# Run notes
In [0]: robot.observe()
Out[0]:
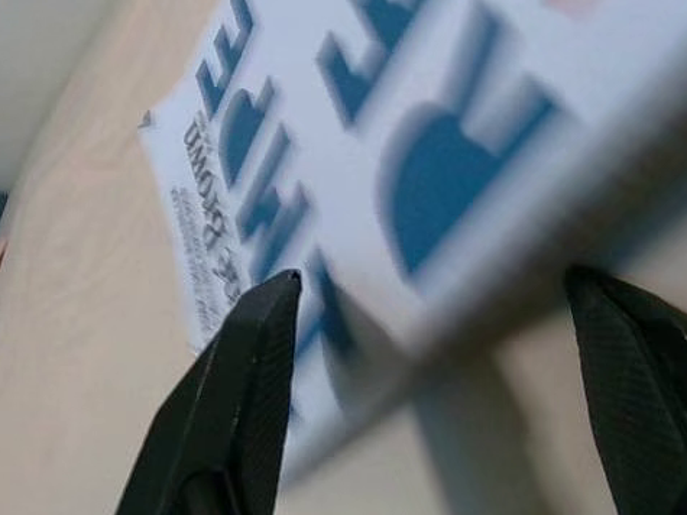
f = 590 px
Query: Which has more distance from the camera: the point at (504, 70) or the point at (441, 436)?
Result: Farther: the point at (441, 436)
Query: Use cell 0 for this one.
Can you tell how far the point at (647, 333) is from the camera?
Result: 8 centimeters from the camera.
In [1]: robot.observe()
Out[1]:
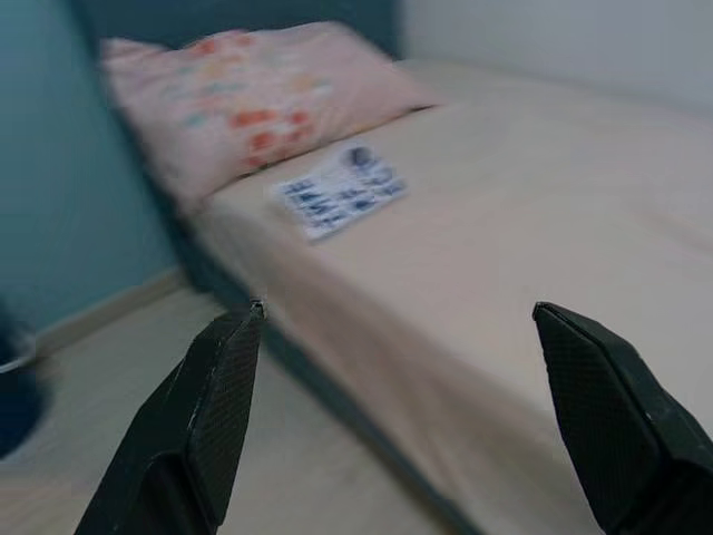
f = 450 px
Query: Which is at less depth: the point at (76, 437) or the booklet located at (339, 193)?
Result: The booklet located at (339, 193), it seems.
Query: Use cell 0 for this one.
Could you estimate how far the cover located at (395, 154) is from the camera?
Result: Maybe 10 centimeters.
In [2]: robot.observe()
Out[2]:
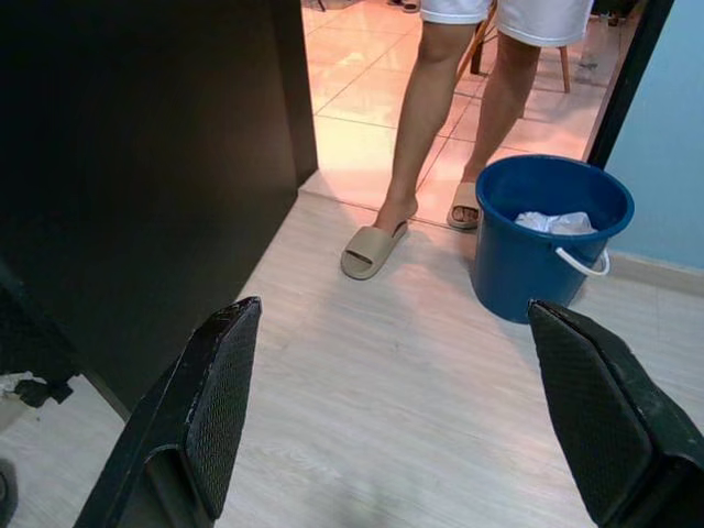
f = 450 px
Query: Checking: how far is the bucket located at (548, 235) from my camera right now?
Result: Around 75 centimeters.
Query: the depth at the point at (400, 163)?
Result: Its depth is about 104 centimeters.
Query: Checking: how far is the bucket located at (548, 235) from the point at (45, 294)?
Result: About 73 centimeters apart.
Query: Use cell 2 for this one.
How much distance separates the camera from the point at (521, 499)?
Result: Estimated at 69 centimeters.
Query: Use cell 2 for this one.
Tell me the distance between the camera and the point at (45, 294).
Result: Close to 53 centimeters.
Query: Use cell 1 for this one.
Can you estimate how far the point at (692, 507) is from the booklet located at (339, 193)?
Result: They're about 69 centimeters apart.
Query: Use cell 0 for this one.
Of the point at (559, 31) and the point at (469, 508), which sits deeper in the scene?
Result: The point at (469, 508) sits farther back.
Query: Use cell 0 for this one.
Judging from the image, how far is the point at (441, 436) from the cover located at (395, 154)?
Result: Approximately 5 centimeters.
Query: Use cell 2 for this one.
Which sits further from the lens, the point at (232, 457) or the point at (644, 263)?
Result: It would be the point at (644, 263).
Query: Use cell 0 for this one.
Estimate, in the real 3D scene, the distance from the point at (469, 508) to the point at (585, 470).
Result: I'd say 2 centimeters.
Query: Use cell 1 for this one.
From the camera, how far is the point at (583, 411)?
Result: Maybe 9 centimeters.
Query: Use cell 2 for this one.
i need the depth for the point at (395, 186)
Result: The depth is 107 centimeters.
